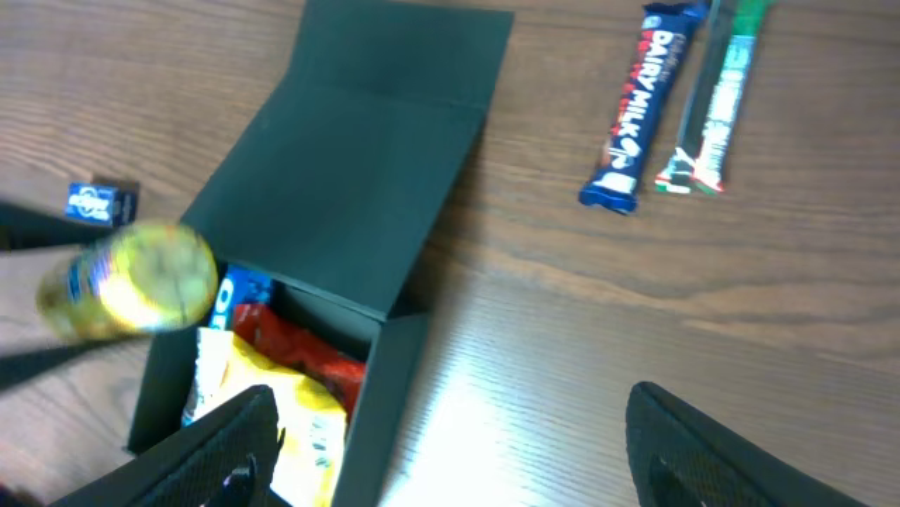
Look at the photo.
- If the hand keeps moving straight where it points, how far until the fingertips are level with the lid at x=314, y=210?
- The lid at x=314, y=210: 25 cm.
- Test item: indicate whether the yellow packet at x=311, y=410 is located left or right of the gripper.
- Left, judging by the image.
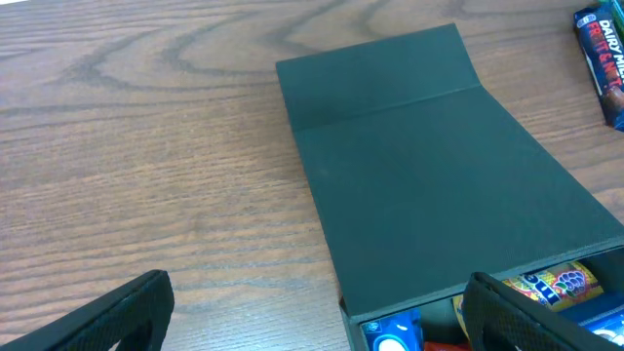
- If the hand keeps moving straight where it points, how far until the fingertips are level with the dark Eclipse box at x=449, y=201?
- The dark Eclipse box at x=449, y=201: 14 cm.
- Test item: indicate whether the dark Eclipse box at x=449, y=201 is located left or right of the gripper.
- Right, judging by the image.
